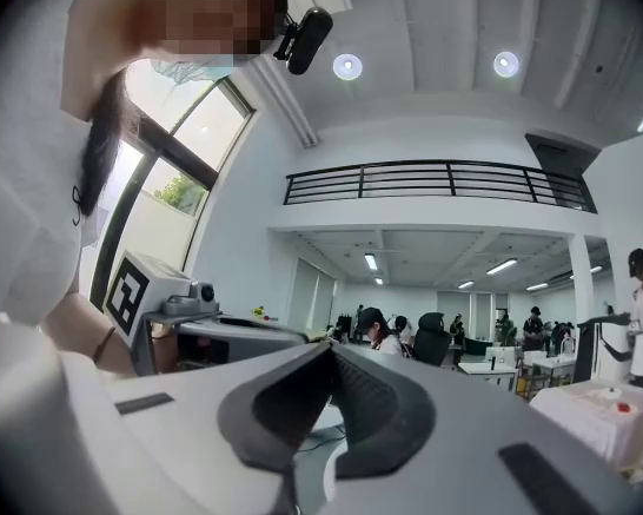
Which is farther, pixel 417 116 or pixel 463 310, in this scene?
pixel 463 310

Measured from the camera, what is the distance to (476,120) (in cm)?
235.4

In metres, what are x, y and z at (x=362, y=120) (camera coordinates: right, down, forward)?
(0.847, -3.038, 3.330)

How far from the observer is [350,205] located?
2.697m

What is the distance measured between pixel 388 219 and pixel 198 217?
2.688m

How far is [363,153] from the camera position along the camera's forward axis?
315.8 cm

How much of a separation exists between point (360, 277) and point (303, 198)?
3.455m

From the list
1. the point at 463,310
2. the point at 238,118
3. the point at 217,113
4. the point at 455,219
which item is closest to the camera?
the point at 455,219

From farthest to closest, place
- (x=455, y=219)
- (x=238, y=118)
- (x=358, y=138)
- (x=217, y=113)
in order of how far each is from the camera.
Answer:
(x=358, y=138) → (x=238, y=118) → (x=217, y=113) → (x=455, y=219)

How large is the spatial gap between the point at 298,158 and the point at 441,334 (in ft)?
13.844

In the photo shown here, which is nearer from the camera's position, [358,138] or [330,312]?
[358,138]

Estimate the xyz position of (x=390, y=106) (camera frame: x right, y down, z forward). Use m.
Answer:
(1.429, -3.299, 3.031)

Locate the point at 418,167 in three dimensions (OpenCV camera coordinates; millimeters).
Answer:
(1637, -1550, 2609)

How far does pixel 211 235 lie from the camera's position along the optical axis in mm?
2222

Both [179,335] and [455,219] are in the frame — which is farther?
[455,219]

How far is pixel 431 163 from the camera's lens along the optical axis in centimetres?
250.8

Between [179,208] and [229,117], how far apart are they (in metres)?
1.863

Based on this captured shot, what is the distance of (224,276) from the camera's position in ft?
7.914

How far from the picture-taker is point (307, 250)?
4.447 m

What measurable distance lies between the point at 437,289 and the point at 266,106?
6490mm

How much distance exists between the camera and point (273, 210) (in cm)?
331.4

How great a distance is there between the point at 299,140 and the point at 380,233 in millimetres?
2980

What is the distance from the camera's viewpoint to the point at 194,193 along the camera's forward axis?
90.79 inches
